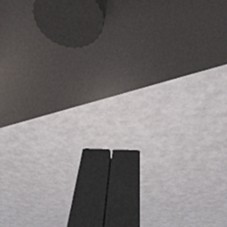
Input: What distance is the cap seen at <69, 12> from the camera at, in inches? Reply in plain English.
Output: From the lens, the cap seen at <69, 12> is about 6.7 in away.
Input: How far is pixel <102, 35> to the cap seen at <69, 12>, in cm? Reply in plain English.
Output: The vector from pixel <102, 35> to the cap seen at <69, 12> has a length of 3.9 cm.
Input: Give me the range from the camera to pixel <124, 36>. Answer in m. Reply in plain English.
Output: Measured from the camera, pixel <124, 36> is 0.201 m away.
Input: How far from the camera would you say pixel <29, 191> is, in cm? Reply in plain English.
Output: The depth of pixel <29, 191> is 239.2 cm.
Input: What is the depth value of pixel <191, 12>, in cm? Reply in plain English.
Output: Pixel <191, 12> appears at a camera distance of 17.9 cm.
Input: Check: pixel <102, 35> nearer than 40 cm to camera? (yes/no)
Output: yes
